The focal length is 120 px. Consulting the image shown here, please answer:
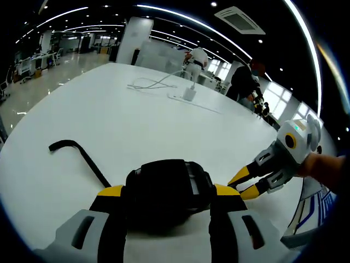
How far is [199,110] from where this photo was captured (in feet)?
1.485

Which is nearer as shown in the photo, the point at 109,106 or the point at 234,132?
the point at 109,106

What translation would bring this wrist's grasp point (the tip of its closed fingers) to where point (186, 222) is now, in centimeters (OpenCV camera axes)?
(1.5, 6.2, 0.8)

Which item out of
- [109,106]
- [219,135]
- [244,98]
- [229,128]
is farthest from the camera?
[244,98]

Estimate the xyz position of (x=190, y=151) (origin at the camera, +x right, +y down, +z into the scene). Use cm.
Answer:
(4.0, 3.8, 24.3)

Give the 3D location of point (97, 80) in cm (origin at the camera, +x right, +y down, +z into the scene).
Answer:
(-31.9, -22.5, 37.7)

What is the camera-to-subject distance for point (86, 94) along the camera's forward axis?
0.275 metres

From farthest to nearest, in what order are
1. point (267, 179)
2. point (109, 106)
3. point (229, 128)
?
point (229, 128) → point (109, 106) → point (267, 179)

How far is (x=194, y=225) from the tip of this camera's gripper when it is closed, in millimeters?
75

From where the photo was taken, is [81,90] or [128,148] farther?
[81,90]

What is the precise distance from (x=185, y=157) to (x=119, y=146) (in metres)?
0.127

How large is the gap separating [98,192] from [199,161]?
189 mm

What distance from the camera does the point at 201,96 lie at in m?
0.660

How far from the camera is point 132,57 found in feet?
10.137

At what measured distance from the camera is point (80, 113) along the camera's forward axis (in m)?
0.205

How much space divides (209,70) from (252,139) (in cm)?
611.2

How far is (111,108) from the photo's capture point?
0.855ft

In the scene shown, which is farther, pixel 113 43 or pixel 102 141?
pixel 113 43

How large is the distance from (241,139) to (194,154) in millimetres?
273

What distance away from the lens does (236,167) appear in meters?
0.250

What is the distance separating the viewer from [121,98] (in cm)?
31.8

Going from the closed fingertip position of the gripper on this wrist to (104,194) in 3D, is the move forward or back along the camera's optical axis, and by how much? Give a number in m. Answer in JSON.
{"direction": "back", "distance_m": 0.039}

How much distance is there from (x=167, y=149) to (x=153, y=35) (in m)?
6.722

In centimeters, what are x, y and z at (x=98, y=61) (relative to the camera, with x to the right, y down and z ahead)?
(-292.6, -287.6, 323.3)

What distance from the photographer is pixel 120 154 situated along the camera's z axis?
0.575ft

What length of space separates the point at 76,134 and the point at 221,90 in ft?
17.327

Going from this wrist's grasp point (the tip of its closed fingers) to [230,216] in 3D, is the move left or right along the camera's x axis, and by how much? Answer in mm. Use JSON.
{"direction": "right", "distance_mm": 35}
